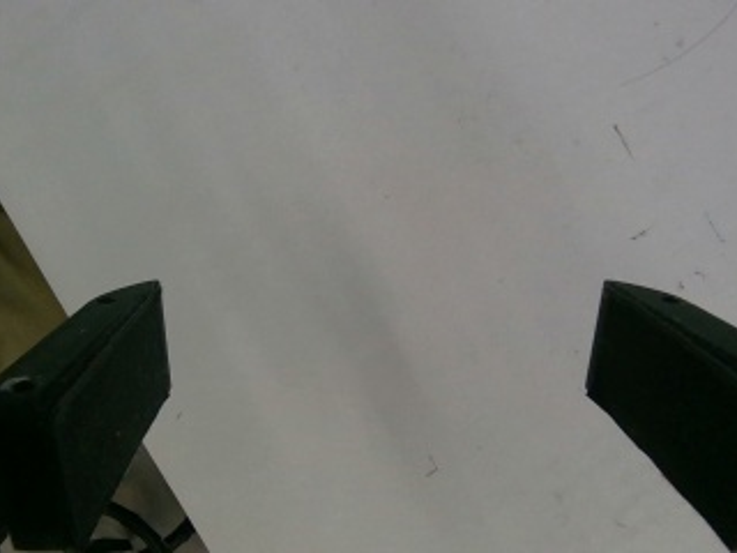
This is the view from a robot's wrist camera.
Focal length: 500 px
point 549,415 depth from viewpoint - 21.2 centimeters
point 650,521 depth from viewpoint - 21.4 centimeters
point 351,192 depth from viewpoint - 20.8 centimeters
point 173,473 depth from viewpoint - 20.6 centimeters
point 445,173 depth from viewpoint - 20.9 centimeters
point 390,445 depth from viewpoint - 21.0 centimeters
